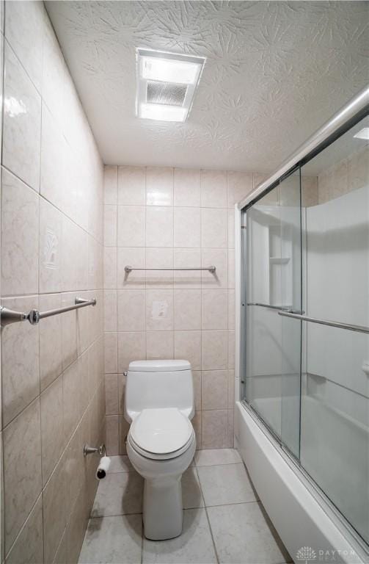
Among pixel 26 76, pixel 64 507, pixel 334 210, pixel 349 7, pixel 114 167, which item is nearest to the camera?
pixel 26 76

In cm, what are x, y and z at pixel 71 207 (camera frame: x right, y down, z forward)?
(-50, -33, 111)

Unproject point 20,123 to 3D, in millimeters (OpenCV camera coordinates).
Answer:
(-428, -414, 661)

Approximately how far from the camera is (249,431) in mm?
1622

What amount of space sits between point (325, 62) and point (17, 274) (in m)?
1.36

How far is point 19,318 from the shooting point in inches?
22.0

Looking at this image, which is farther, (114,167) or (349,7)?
(114,167)

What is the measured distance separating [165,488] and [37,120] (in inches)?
65.4

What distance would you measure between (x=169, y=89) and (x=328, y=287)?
117 cm

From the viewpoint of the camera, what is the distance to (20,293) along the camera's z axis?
675 millimetres

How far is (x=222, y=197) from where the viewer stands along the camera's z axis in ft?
6.46

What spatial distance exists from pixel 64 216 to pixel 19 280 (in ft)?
1.43

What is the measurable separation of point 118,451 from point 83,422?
79cm

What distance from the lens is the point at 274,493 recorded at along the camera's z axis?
4.04 ft

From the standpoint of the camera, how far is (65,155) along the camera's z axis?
1.03 meters

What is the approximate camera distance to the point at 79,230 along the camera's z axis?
1.23 meters

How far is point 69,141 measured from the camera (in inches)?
42.2

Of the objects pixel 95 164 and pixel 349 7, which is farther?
pixel 95 164

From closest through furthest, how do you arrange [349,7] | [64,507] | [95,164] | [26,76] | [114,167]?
[26,76] → [349,7] → [64,507] → [95,164] → [114,167]

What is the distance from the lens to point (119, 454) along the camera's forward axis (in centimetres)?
184

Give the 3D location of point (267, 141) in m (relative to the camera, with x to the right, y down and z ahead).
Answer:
(0.52, -0.88, 1.57)

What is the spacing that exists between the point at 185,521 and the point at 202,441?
0.59 meters

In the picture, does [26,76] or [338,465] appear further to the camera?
[338,465]
